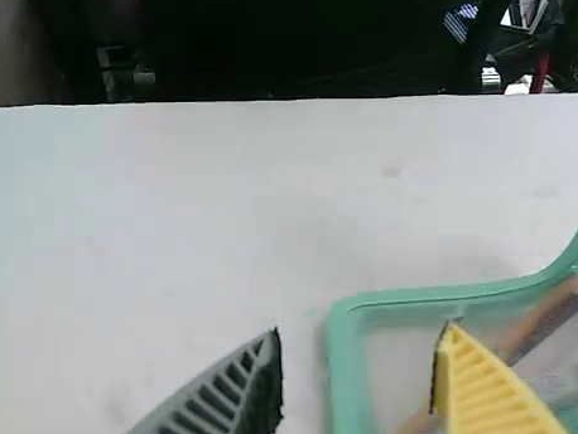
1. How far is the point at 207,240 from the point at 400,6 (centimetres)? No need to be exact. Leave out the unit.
43
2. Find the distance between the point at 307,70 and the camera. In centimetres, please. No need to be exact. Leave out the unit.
69
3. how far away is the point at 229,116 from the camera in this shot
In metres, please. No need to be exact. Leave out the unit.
0.44
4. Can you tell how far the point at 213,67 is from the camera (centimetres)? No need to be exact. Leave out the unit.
69
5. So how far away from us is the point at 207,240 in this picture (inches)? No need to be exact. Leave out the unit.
13
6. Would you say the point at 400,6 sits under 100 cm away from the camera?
Yes.
